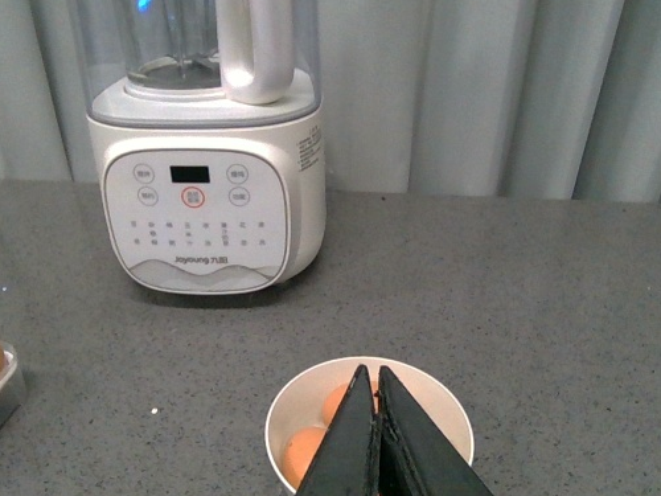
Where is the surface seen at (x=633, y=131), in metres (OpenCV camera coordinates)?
(0.375, -0.144, 0.660)

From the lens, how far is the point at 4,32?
61.1 cm

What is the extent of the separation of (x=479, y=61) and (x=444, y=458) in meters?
0.622

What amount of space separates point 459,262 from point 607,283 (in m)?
0.141

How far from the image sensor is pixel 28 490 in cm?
31.1

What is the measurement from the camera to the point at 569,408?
1.230 ft

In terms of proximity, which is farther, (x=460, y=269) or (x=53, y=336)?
(x=460, y=269)

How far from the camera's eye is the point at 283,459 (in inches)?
11.59

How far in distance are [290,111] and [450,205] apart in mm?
312

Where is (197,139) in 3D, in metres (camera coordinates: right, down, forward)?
(-0.099, -0.081, 0.391)

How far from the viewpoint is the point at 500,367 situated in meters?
0.410

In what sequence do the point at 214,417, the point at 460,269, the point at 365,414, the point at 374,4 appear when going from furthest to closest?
the point at 374,4, the point at 460,269, the point at 214,417, the point at 365,414

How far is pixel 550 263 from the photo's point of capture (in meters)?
0.545

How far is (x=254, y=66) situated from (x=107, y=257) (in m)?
0.272

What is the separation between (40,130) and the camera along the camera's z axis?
2.235 feet

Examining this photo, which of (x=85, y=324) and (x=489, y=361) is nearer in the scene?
(x=489, y=361)

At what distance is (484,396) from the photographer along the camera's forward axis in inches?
15.09

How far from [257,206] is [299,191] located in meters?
0.040

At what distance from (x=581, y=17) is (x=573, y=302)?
0.330m

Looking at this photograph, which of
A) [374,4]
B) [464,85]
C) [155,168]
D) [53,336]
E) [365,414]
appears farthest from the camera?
[464,85]

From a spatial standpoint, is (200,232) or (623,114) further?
(623,114)

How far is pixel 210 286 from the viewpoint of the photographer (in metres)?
0.448

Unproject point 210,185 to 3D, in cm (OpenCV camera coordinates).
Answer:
(-9.2, -4.8, 40.4)
